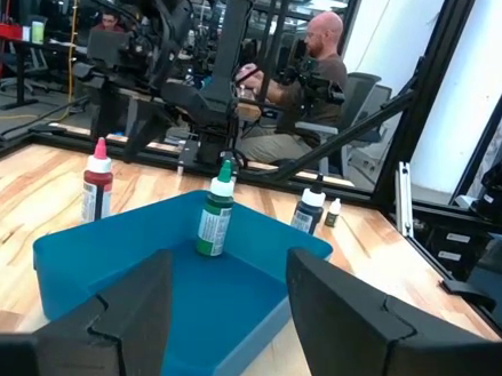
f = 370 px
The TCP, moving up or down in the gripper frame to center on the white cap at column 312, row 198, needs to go 10.0 cm down.
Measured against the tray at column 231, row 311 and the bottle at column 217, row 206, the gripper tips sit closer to the tray.
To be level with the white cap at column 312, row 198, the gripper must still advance 34.9 cm.
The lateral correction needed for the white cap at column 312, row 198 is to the right.
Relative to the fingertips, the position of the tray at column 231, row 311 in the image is lower.
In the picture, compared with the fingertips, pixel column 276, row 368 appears lower.
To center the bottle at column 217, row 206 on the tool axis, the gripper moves 1.0 cm right and 9.9 cm down.
